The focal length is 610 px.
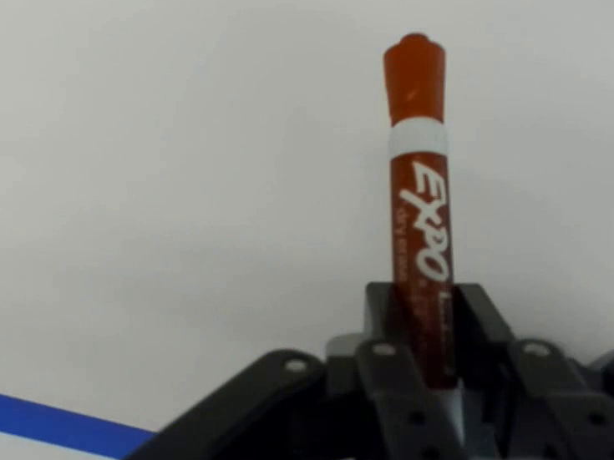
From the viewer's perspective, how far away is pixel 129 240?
309 millimetres

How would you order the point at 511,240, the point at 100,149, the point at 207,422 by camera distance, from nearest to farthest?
the point at 207,422 → the point at 100,149 → the point at 511,240

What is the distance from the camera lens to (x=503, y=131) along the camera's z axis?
307 mm

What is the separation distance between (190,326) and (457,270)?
146mm

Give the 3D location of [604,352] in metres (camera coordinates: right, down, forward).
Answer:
(0.171, 0.071, 0.350)

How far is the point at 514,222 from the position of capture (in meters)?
0.32

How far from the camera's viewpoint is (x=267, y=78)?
0.29 m

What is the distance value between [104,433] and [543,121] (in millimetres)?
288

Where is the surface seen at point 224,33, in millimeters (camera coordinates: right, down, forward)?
(-38, -90, 285)

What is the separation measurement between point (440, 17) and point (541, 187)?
10.1cm

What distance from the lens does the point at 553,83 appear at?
303 millimetres

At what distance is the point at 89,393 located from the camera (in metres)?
0.33

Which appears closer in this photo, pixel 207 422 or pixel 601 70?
pixel 207 422

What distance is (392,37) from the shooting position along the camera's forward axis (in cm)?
29.1

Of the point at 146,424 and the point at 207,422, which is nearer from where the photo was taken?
the point at 207,422

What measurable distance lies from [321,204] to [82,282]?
0.422 ft

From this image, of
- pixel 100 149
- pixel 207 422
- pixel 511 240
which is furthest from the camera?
pixel 511 240

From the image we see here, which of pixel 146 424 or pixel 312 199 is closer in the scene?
pixel 312 199

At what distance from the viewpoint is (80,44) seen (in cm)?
28.1

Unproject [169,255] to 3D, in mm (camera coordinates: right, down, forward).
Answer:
(-70, 13, 313)

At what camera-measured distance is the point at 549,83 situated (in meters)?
0.30

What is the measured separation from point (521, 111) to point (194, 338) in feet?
0.67

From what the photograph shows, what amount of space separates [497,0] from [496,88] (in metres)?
0.04
